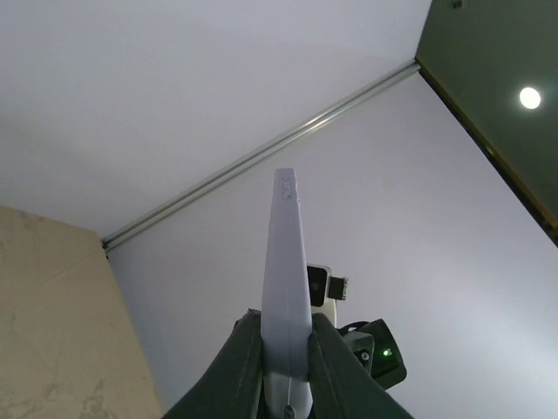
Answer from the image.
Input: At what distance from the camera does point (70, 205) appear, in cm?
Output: Somewhere near 71.0 centimeters.
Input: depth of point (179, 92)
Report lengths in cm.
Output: The depth is 59.6 centimeters.
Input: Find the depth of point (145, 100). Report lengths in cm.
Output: About 57.2 centimeters.
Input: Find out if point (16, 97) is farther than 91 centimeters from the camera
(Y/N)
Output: N
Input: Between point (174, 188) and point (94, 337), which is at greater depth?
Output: Point (174, 188) is further.
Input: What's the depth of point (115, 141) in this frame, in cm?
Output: Approximately 61.9 centimeters.
